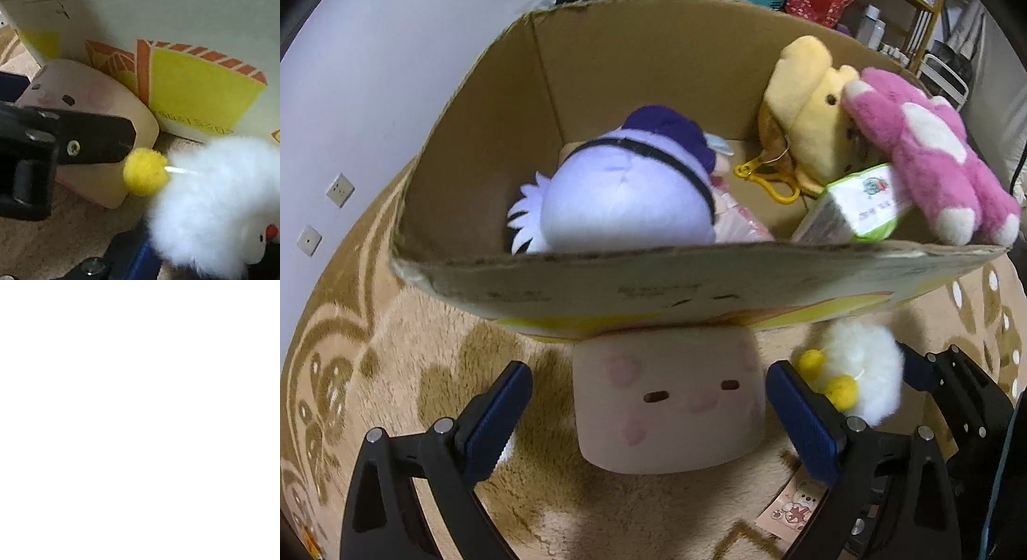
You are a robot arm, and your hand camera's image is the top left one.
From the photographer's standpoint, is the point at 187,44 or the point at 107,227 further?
the point at 107,227

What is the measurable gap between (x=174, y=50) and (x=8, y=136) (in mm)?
62

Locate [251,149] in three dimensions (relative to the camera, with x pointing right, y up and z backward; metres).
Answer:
(0.036, -0.003, -0.100)

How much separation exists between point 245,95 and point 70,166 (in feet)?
0.254

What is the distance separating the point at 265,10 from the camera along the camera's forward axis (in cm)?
7.0

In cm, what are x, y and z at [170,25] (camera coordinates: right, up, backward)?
(0.8, 3.6, -9.7)

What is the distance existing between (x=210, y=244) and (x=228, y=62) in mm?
55

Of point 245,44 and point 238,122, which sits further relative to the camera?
point 238,122

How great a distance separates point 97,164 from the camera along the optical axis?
0.138 meters

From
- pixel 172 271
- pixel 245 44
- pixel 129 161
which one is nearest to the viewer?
pixel 245 44

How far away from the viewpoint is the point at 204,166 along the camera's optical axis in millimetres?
99

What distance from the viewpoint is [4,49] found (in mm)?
384

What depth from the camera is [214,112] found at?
0.126 metres

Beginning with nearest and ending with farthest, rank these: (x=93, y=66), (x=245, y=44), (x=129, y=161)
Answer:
(x=245, y=44)
(x=129, y=161)
(x=93, y=66)

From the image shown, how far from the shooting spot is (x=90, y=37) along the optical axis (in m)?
0.133

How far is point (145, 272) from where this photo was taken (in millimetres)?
85

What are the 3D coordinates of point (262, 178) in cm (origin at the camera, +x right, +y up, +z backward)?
(3.6, -1.2, -9.0)

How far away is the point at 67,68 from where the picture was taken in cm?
15.4

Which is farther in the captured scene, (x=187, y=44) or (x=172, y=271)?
(x=172, y=271)

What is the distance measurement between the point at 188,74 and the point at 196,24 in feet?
0.089

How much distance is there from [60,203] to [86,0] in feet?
0.363

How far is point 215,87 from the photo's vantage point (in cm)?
11.2
